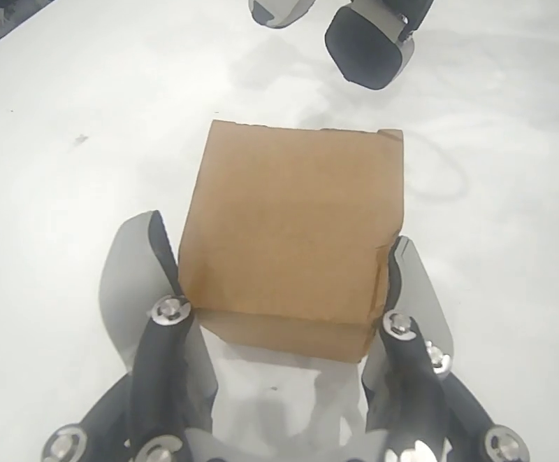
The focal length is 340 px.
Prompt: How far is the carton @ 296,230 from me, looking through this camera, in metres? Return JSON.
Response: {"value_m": 0.122}

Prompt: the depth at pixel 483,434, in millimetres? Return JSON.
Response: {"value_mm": 67}

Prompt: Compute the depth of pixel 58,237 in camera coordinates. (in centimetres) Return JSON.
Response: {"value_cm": 22.4}

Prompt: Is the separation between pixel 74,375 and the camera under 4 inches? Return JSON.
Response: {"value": false}

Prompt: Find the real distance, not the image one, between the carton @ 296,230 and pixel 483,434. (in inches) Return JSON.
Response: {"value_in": 3.1}

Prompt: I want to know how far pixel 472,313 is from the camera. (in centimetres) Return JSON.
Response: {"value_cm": 18.8}

